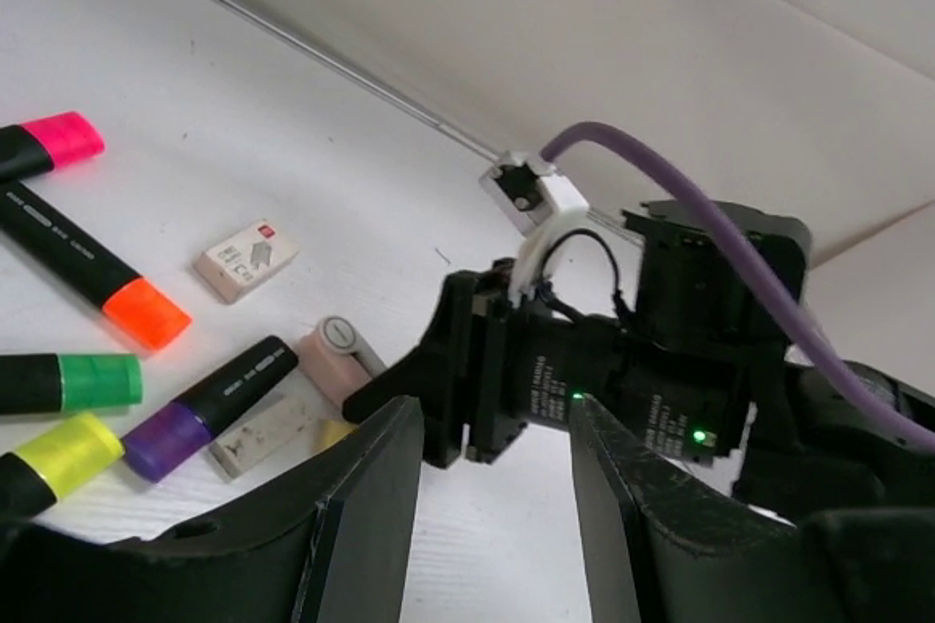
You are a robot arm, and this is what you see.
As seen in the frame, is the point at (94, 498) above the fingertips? nope
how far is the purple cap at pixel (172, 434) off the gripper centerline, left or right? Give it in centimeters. left by 15 centimeters
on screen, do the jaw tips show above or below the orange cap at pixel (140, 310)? below
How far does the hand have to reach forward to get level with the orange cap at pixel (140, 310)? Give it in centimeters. 13 centimeters
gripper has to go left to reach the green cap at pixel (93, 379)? yep
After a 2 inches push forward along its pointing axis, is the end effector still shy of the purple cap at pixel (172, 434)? yep
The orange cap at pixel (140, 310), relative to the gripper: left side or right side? left
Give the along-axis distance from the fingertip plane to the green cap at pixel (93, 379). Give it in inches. 3 inches
